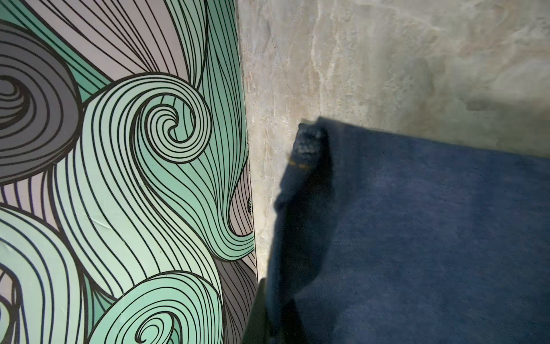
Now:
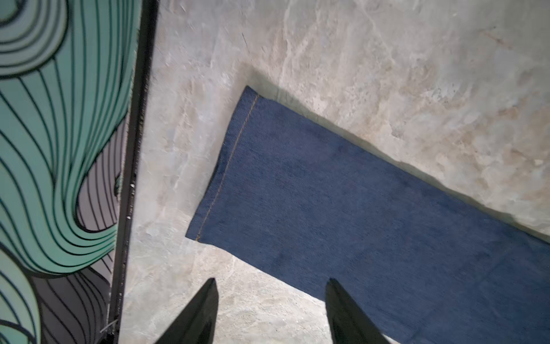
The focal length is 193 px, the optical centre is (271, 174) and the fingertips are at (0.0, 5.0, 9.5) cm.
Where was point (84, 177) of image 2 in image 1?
[230, 202]
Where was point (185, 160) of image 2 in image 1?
[273, 183]
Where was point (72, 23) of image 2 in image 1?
[213, 123]
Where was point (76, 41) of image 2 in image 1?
[216, 131]
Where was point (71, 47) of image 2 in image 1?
[214, 134]
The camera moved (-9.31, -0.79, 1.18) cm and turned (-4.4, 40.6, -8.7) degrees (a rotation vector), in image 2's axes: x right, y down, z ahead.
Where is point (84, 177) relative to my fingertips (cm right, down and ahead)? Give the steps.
In image 1: (230, 202)
Lens distortion: small
Corrected for the turn = (230, 202) rotated by (4.4, -40.6, 8.7) degrees = (15, 173)
Disparity in x = 15 − 84 = -69 px
Pixels from centre = 15 − 271 = -256 px
Depth = (focal length × move right − pixels from centre × move ahead) / disparity = (193 × (-9.31) − (-256) × 1.18) / (-69) = (-1796.83 − (-302.08)) / (-69) = -1494.75 / (-69) = 21.7 cm
Right of the camera ≈ -21.2 cm
Down from the camera ≈ 0.2 cm
Offset = (right, down, depth) − fingertips = (-21.2, 0.2, 21.7) − (0.0, 5.0, 9.5) = (-21.2, -4.8, 12.2) cm
Between the fingers? no
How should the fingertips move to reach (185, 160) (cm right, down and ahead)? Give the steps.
In image 1: (273, 183)
Lens distortion: small
Corrected for the turn = (273, 183) rotated by (4.4, -40.6, 8.7) degrees = (109, 155)
Disparity in x = 109 − 185 = -76 px
Pixels from centre = 109 − 271 = -162 px
Depth = (focal length × move right − pixels from centre × move ahead) / disparity = (193 × (-9.31) − (-162) × 1.18) / (-76) = (-1796.83 − (-191.16)) / (-76) = -1605.67 / (-76) = 21.1 cm
Right of the camera = (x − centre x) × depth / focal length = (185 − 271) × 21.1 / 193 = -9.4 cm
Down from the camera = (y − centre y) × depth / focal length = (160 − 174) × 21.1 / 193 = -1.5 cm
Offset = (right, down, depth) − fingertips = (-9.4, -1.5, 21.1) − (0.0, 5.0, 9.5) = (-9.4, -6.5, 11.6) cm
Between the fingers? no
